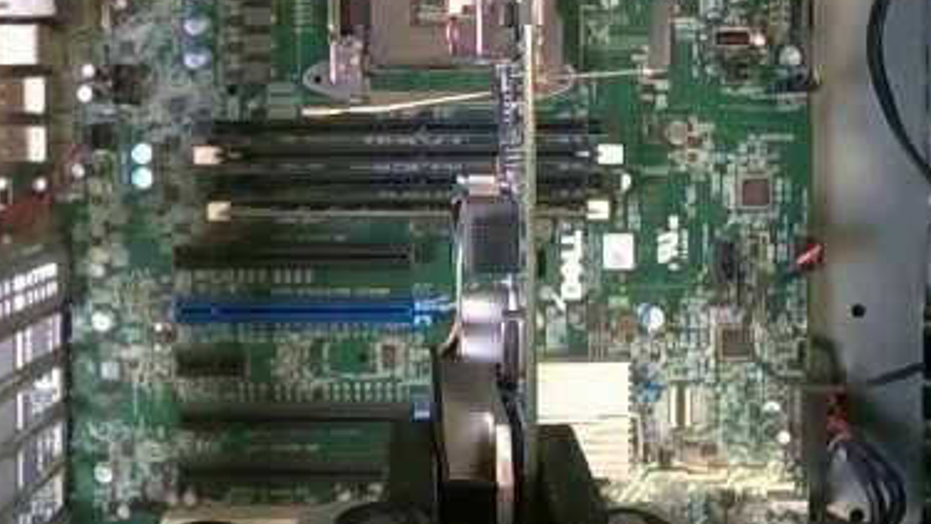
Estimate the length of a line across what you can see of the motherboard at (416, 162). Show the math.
True size ≈ 28.5 cm
Endpoints: (57, 166), (810, 158)
Size in the image = √((810 - 57)² + (166 - 158)²) = 753 px
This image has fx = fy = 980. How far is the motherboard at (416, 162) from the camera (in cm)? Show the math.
Depth = focal length · true size / size in the image = 980 · 28.5 / 753 = 37.1 cm
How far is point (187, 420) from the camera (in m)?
0.367
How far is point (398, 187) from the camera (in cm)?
36.9
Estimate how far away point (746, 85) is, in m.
0.369
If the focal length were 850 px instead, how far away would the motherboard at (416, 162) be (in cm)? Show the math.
Depth = focal length · true size / size in the image = 850 · 28.5 / 753 = 32.2 cm
